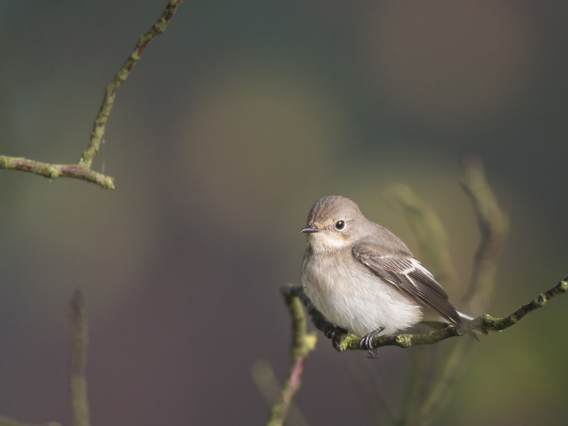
Tell me the distance from the viewpoint to the small bird.
about 44.6 cm
How far does the spot at (491,237) lie from the point of view of this shot?
about 46.9 cm
Is the spot at (401,277) more than 20 cm from where the picture was taken?
yes
